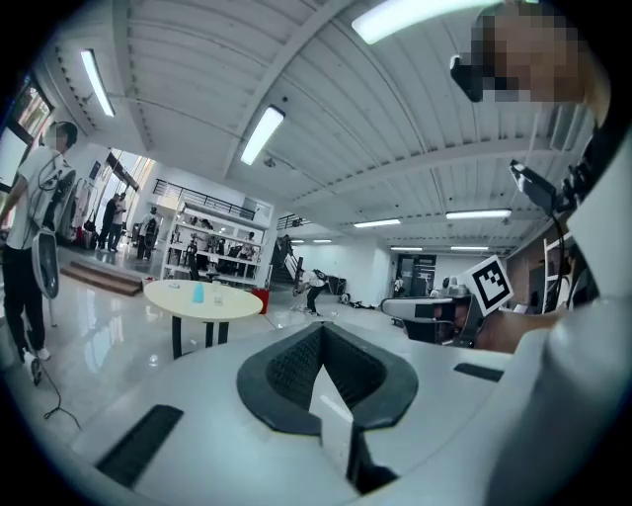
- Find the blue cup. Give the pixel, then the depth in m.
- (198,292), 0.86 m
- Need to know the nearer one: the point at (195,306) or the point at (285,205).
- Looks like the point at (195,306).
